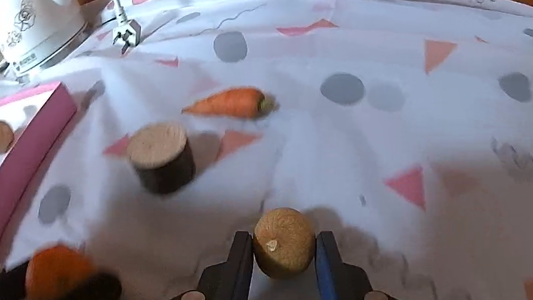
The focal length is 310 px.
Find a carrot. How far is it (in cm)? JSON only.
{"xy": [243, 100], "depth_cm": 19.0}
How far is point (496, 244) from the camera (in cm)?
12.2
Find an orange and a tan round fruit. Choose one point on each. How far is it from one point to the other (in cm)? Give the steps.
Orange: pixel (57, 268), depth ≈ 10.3 cm
Tan round fruit: pixel (283, 234), depth ≈ 11.4 cm
Gap in the image plane ≈ 10.2 cm
Depth gap = 11.4 - 10.3 = 1.1 cm
Distance = √(gap in the image plane² + depth gap²) = √(10.2² + 1.1²) = 10.3 cm
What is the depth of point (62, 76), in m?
0.273
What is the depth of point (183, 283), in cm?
12.9
